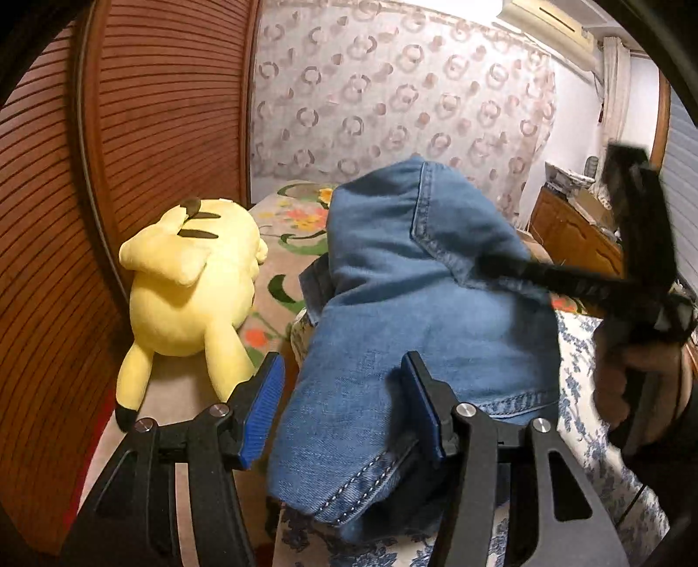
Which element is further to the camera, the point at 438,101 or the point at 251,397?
the point at 438,101

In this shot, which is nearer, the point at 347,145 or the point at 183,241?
the point at 183,241

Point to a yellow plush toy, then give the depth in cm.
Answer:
[191, 279], 34.9 cm

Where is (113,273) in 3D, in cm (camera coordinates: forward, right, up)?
(45.3, -52.1, 4.6)

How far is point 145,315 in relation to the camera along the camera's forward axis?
34.7 centimetres

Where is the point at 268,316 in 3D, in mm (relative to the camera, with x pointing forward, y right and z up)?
(589, -164, -52)

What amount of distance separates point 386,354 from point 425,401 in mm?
40

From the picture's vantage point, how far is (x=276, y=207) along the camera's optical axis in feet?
3.429

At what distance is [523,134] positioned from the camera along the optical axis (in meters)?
1.515

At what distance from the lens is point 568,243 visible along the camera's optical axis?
57.84 inches

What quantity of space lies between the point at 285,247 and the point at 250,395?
2.510ft

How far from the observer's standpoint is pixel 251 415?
75 mm

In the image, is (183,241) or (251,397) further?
(183,241)

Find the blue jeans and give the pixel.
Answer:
(405, 322)

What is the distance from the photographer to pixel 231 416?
0.071 m

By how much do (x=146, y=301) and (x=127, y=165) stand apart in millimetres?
331

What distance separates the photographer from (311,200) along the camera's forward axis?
3.781 feet

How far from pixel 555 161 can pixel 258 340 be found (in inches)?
102.37

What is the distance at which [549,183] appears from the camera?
169.9cm
